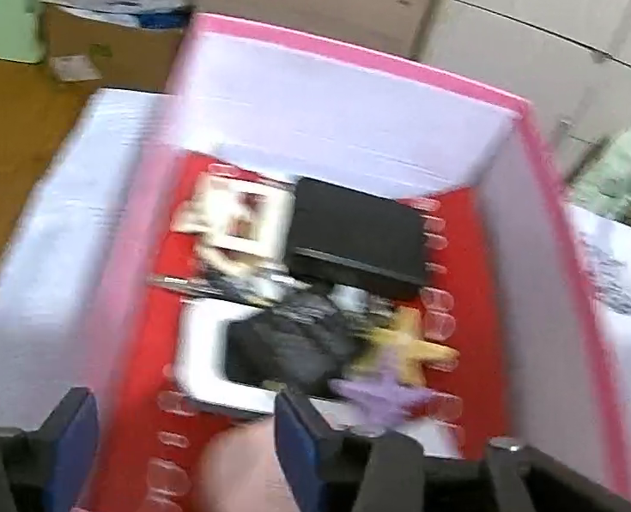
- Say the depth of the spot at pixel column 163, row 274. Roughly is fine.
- I'd say 33 centimetres.
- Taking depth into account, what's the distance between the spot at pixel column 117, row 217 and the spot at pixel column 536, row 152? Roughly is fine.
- That's roughly 25 centimetres.
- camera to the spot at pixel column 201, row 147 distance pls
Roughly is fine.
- I'd estimate 40 centimetres.
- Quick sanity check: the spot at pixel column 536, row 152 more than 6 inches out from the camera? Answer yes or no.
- Yes
